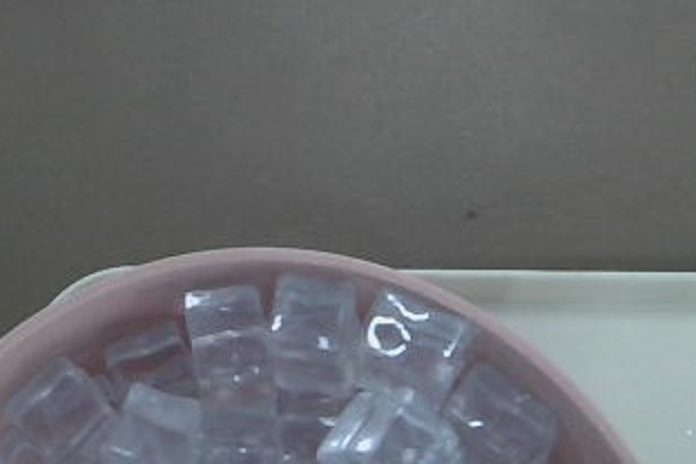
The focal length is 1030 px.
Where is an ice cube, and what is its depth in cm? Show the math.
Location: (413, 340)
Opposite edges: (365, 334), (462, 366)
Span in the image = √((462 − 365)² + (366 − 334)²) = 102 px
Physical span ≈ 2.4 cm
Distance = focal length × physical span ÷ span in the image = 1030 × 2.4 ÷ 102 = 24.2 cm
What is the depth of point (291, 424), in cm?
26.5
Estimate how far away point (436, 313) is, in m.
0.25
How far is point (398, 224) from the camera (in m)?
0.36
